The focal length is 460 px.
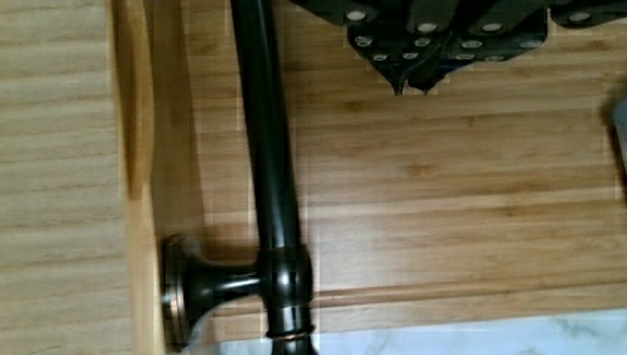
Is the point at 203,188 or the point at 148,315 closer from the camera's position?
the point at 148,315

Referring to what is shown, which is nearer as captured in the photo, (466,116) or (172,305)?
(172,305)

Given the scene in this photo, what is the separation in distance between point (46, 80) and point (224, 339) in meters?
0.20

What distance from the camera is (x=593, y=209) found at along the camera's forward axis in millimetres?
285

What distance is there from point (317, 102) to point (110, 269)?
16.3 cm

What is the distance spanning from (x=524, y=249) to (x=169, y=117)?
22.3 cm

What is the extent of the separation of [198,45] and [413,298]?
0.21 meters

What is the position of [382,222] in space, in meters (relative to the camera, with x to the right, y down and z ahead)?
(0.039, 0.031, 0.285)

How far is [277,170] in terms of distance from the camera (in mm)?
233

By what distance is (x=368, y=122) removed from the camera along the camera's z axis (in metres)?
0.29

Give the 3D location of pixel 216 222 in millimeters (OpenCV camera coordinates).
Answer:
(-65, 31, 286)

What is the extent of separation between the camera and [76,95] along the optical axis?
11.39 inches

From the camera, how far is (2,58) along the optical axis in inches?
11.50

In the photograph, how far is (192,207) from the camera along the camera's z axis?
26.4 centimetres

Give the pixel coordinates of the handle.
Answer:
[269, 148]

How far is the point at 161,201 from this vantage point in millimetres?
213

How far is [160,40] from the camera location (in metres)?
0.24
